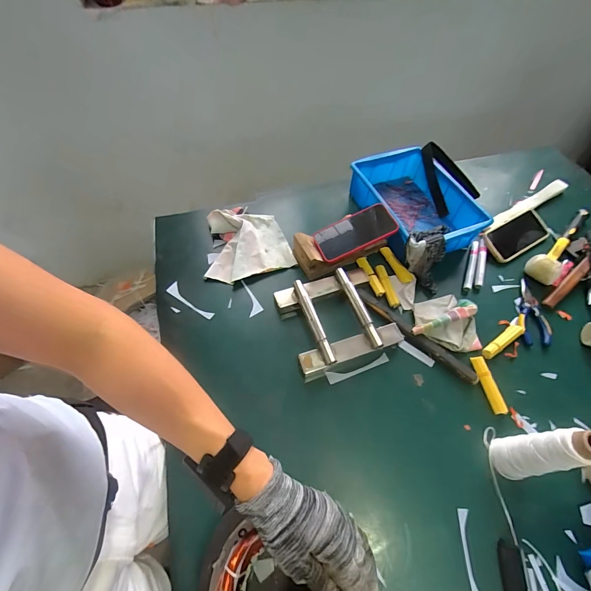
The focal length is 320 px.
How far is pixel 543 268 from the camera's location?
2.128 ft

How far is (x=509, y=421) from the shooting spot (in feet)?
1.744

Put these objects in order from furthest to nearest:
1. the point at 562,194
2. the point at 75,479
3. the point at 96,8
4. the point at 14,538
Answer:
1. the point at 562,194
2. the point at 96,8
3. the point at 75,479
4. the point at 14,538

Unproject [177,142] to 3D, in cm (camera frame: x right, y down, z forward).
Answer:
(-47.0, -61.3, 127.4)

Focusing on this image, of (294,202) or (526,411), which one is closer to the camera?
(526,411)

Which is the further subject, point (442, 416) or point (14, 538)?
point (442, 416)

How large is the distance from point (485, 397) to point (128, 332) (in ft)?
1.840

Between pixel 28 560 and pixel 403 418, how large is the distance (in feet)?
1.589

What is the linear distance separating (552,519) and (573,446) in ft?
0.579

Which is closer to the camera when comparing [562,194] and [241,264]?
[241,264]

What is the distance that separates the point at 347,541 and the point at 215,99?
1345mm

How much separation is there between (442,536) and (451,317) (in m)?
0.347

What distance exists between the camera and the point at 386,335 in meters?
0.588

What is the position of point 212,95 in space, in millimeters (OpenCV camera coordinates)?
(-301, -728, 1159)

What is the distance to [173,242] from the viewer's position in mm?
714

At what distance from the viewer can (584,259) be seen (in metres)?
0.687

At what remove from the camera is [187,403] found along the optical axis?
0.292m

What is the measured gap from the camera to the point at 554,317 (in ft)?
2.090

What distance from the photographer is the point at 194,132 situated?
4.114ft

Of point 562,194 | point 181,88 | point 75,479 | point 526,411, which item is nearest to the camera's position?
point 75,479

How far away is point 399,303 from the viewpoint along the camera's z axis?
64.8 centimetres

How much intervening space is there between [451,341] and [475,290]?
0.155m

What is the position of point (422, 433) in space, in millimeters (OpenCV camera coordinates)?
(209, 227, 525)
